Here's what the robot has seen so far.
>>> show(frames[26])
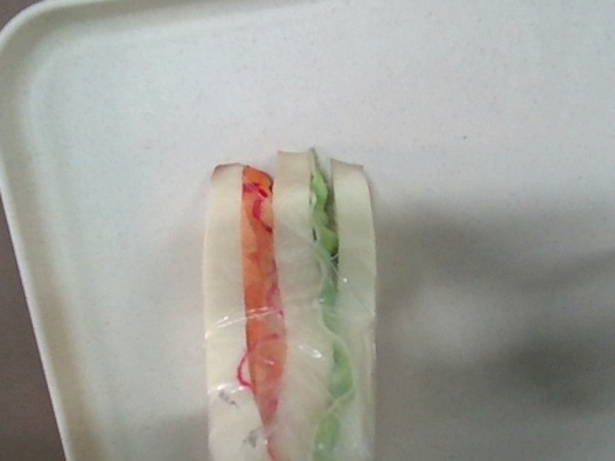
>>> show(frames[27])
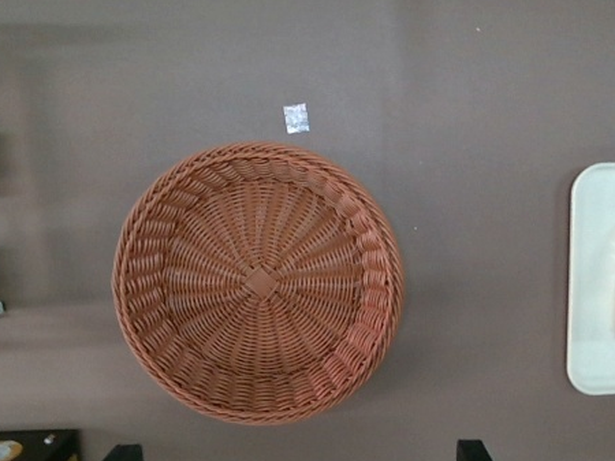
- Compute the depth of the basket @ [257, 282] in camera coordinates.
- About 58.3 cm
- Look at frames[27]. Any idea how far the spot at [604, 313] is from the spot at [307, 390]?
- About 35.1 cm
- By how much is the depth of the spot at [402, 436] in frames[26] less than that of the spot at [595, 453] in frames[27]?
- 41.2 cm
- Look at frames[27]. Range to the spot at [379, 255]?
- About 54.2 cm
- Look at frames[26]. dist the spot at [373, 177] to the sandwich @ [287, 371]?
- About 8.4 cm
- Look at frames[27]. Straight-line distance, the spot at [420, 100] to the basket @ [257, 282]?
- About 26.5 cm
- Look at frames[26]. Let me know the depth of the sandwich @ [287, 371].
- About 11.9 cm
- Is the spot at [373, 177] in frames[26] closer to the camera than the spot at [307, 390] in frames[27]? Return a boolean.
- True
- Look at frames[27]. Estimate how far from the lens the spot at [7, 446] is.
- About 58.3 cm
